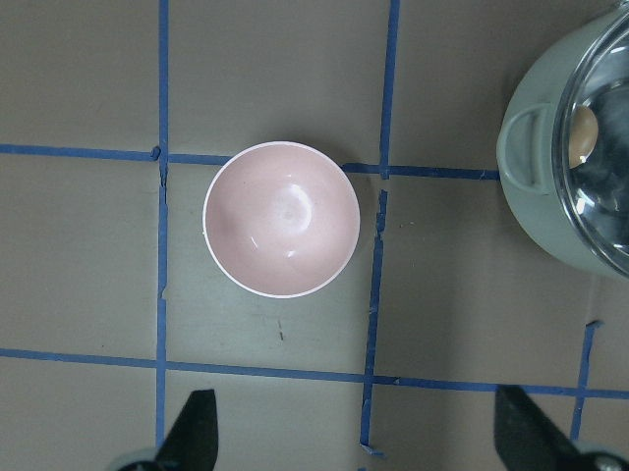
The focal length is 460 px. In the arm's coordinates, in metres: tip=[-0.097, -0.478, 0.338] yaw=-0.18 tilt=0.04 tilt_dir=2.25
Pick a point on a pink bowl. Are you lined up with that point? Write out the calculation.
Pink bowl: pixel (282, 215)
Going straight down, the gripper lands at: (341, 273)
Gap right in the image ≈ -0.061 m
Gap up in the image ≈ 0.054 m
Image right, in the arm's axes = (cos(yaw), sin(yaw)) = (cos(-0.18), sin(-0.18)) = (0.984, -0.179)
Image up, in the arm's axes = (-sin(yaw), cos(yaw)) = (0.179, 0.984)
Move = gap right × image right + gap up × image up = -0.061 × (0.984, -0.179) + 0.054 × (0.179, 0.984) = (-0.050, 0.064) m
Goal = tip + move = (-0.097, -0.478) + (-0.050, 0.064) = (-0.147, -0.414) m
Length of the move = √((-0.050)² + 0.064²) = 0.081 m
Lined up (within 0.02 m)? 0.081 ≥ 0.02, so no
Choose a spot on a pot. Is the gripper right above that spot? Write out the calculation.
Pot: pixel (562, 151)
Going straight down, the gripper lands at: (341, 273)
Gap right in the image ≈ 0.170 m
Gap up in the image ≈ 0.102 m
Image right, in the arm's axes = (cos(yaw), sin(yaw)) = (cos(-0.18), sin(-0.18)) = (0.984, -0.179)
Image up, in the arm's axes = (-sin(yaw), cos(yaw)) = (0.179, 0.984)
Move = gap right × image right + gap up × image up = 0.170 × (0.984, -0.179) + 0.102 × (0.179, 0.984) = (0.186, 0.070) m
Goal = tip + move = (-0.097, -0.478) + (0.186, 0.070) = (0.089, -0.408) m
Length of the move = √(0.186² + 0.070²) = 0.199 m
Lined up (within 0.02 m)? 0.199 ≥ 0.02, so no
